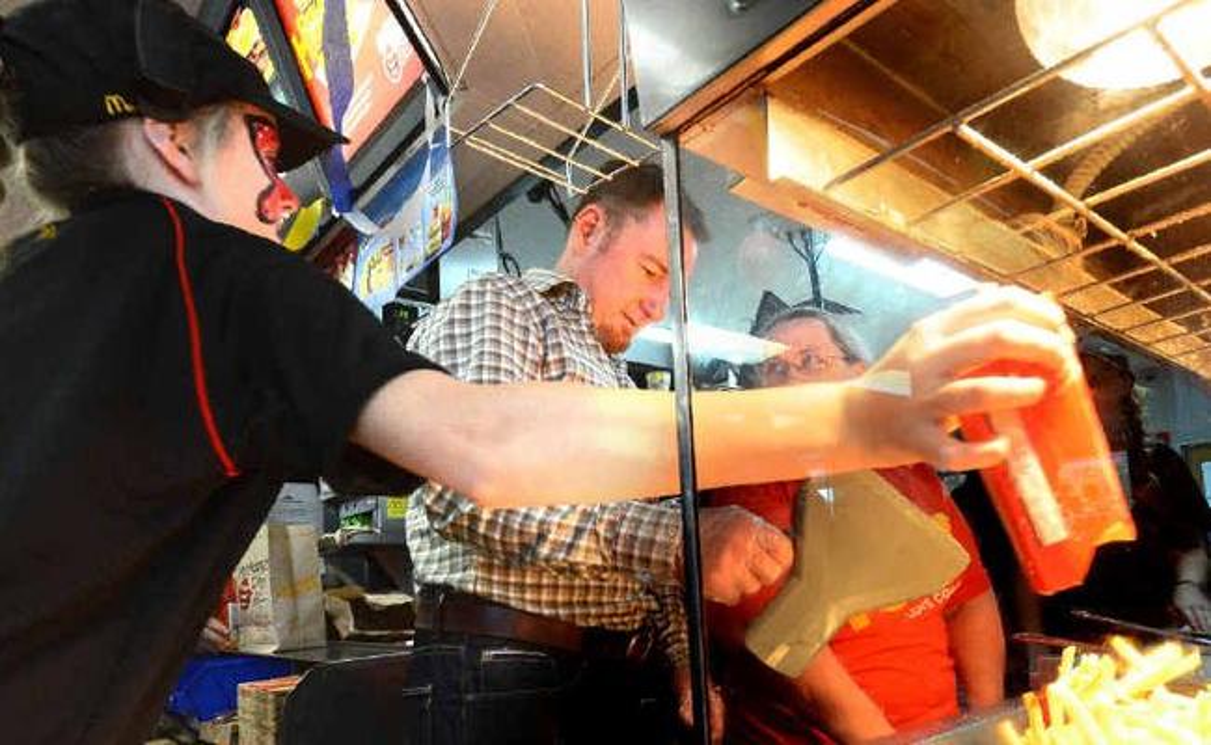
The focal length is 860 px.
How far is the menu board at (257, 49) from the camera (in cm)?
336.7
